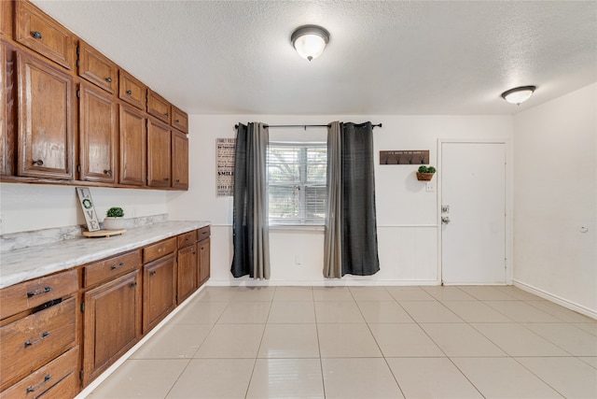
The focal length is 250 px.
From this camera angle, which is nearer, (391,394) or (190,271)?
(391,394)

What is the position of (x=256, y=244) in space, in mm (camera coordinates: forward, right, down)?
(3285, -553, 596)

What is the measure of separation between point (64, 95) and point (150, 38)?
700mm

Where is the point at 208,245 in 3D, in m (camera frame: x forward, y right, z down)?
(3.38, -1.23, 0.63)

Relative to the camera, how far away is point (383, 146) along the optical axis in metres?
3.48

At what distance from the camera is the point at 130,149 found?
2324mm

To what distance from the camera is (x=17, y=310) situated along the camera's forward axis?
1141 mm

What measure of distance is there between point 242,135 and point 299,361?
2670 mm

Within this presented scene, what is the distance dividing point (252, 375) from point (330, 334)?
814 millimetres

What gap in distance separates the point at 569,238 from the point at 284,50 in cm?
361

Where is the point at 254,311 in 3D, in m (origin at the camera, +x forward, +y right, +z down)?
(2.72, -0.49, 1.23)

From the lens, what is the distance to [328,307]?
111 inches

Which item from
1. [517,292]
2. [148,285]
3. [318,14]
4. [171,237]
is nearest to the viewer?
[318,14]

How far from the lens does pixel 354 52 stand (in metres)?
1.97

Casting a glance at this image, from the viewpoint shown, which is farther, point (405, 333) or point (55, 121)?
point (405, 333)

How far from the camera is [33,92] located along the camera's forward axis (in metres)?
1.47

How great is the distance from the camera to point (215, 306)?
2.85m

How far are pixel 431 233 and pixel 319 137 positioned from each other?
208cm

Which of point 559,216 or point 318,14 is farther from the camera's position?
point 559,216

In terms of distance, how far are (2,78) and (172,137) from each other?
5.57ft

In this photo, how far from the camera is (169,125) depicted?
2986mm

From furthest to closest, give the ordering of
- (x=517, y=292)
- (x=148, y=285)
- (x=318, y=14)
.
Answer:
(x=517, y=292)
(x=148, y=285)
(x=318, y=14)

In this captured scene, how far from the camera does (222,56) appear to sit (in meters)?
2.03
